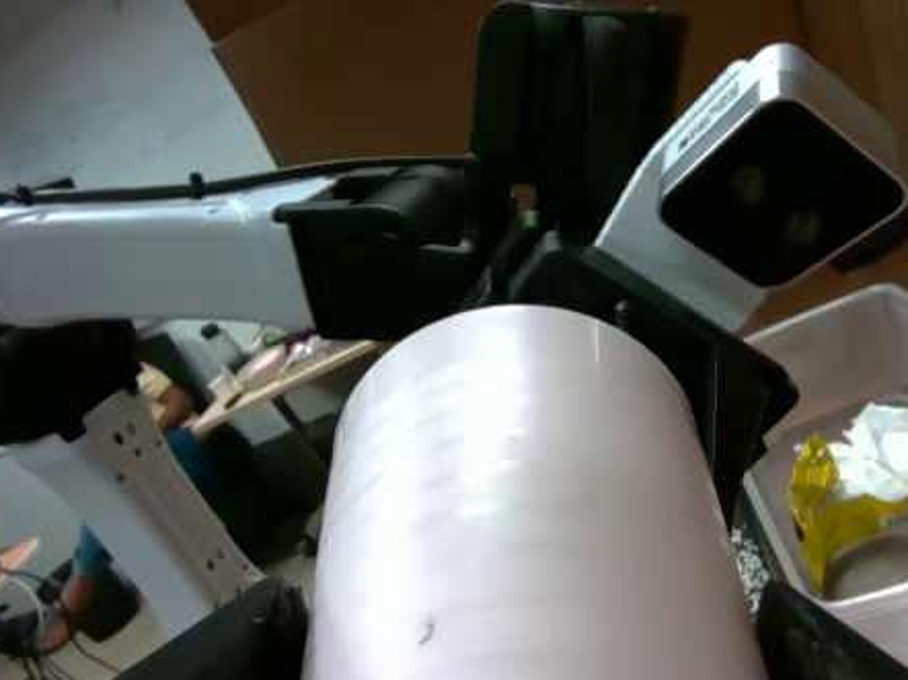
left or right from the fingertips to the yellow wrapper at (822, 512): right
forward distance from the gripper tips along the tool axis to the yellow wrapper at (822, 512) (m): 0.322
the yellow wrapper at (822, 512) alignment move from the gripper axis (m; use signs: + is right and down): (0.213, 0.222)
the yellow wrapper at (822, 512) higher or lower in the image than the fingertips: higher
